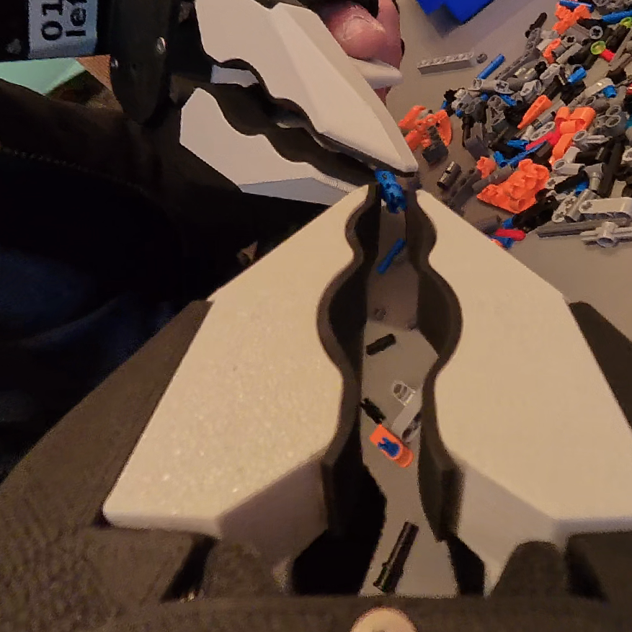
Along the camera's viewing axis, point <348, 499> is 24.3 centimeters out.
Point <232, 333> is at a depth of 9.1 centimeters.
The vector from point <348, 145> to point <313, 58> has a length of 2.8 centimeters.
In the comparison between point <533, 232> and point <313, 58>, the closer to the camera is point <313, 58>.
